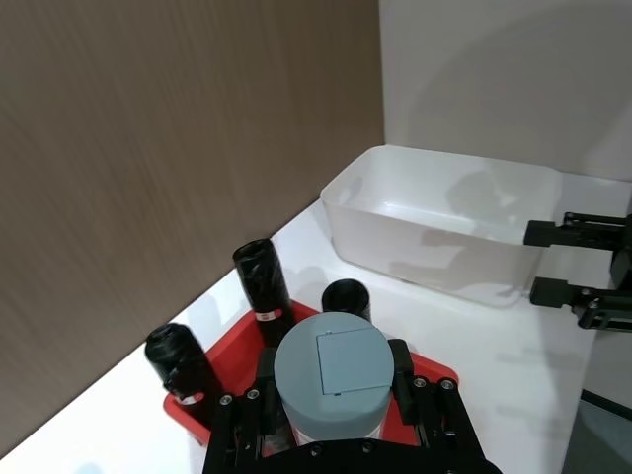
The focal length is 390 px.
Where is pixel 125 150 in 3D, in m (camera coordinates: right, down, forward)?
(-0.223, -0.094, 0.450)

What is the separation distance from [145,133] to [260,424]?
0.408 metres

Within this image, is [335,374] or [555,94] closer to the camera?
[335,374]

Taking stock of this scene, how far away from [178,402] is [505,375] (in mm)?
354

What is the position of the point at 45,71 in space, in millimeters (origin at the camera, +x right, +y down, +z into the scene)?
(-263, -155, 373)

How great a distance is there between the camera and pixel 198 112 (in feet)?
1.675

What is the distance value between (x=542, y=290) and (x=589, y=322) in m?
0.029

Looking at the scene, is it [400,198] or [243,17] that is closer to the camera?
[243,17]

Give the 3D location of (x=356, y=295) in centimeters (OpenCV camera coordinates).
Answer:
(3.5, 5.6, 34.2)

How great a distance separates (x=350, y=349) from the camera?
17.1 cm

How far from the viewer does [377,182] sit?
715mm

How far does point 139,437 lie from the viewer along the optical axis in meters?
0.437

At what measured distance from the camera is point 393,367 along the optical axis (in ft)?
0.541

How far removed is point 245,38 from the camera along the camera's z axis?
0.531 meters

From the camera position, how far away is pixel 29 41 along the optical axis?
0.357 meters

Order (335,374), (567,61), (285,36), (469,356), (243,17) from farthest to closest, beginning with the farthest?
(567,61), (285,36), (243,17), (469,356), (335,374)

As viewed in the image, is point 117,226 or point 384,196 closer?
point 117,226

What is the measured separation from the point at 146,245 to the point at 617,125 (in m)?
0.758

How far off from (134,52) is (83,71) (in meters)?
0.060

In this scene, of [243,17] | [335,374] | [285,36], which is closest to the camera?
[335,374]

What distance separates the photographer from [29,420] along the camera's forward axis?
0.440 m

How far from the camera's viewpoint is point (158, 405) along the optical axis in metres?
0.468

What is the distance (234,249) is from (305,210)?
0.189 m
